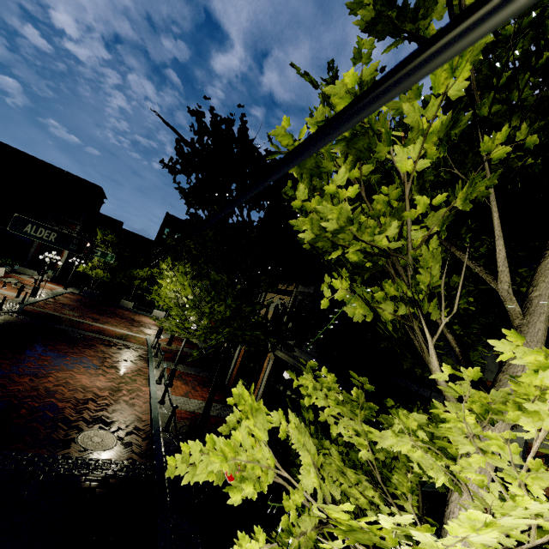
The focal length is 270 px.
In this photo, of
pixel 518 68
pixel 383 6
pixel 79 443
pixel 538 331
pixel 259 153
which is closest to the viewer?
pixel 383 6

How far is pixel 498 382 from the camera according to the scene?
2.46m

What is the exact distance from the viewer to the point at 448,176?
2441mm

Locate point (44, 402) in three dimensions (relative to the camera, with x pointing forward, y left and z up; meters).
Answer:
(8.37, 7.02, -3.91)

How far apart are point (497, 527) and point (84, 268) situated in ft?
115

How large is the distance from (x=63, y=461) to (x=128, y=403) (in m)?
3.78

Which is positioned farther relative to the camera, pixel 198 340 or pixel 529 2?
pixel 198 340

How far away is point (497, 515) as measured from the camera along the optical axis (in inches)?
67.1

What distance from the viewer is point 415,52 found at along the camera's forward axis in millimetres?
284

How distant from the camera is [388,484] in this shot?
3643 mm

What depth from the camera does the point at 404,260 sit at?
201 cm

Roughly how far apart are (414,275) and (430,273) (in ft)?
1.81

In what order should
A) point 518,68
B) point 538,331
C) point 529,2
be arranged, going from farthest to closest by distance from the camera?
point 538,331, point 518,68, point 529,2

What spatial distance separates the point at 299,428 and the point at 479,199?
2.24 metres

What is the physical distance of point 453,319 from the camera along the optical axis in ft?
12.7

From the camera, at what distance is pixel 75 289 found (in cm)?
3105

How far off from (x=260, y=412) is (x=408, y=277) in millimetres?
1574

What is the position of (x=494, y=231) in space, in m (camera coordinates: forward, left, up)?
(2.21, -1.77, 0.35)

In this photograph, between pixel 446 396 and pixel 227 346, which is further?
pixel 227 346

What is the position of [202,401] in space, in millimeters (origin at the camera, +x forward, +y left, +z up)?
(12508, 3264, -5765)

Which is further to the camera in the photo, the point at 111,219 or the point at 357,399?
the point at 111,219

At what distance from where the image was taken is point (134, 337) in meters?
19.8

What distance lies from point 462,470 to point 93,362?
14866 millimetres
